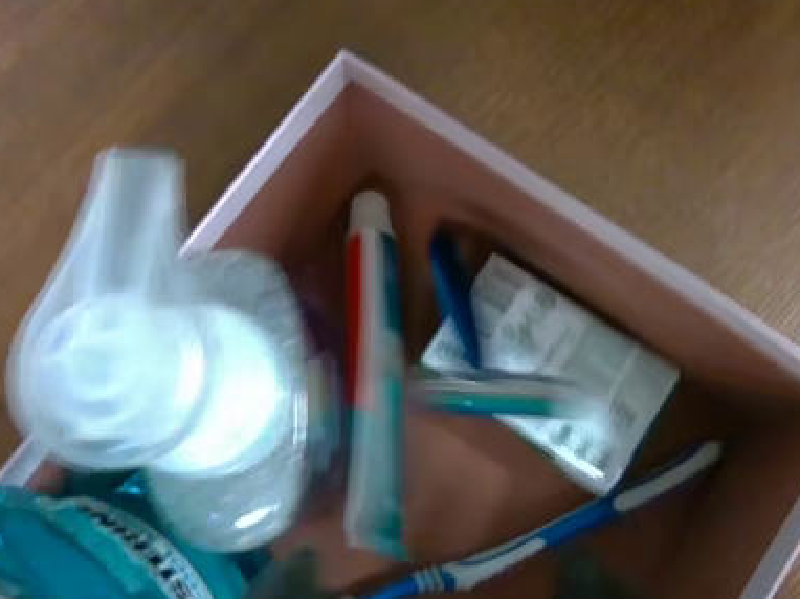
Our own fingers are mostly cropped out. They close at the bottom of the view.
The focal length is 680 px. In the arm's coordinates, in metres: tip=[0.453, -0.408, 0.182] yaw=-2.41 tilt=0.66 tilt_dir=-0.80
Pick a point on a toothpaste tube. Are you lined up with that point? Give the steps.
Toothpaste tube: at (373, 520)
Where the gripper would land, going straight down: (454, 514)
Offset right in the picture ≈ -0.027 m
Offset up in the picture ≈ 0.000 m
Picture right, in the arm's axes = (cos(yaw), sin(yaw)) = (cos(-2.41), sin(-2.41)) = (-0.744, -0.668)
Picture up, in the arm's axes = (-sin(yaw), cos(yaw)) = (0.668, -0.744)
Move = offset right × picture right + offset up × picture up = -0.027 × (-0.744, -0.668) + 0.000 × (0.668, -0.744) = (0.020, 0.018) m
Goal = tip + move = (0.453, -0.408) + (0.020, 0.018) = (0.473, -0.390) m
Distance to move = √(0.020² + 0.018²) = 0.027 m
Lined up (within 0.02 m)? 0.027 ≥ 0.02, so no
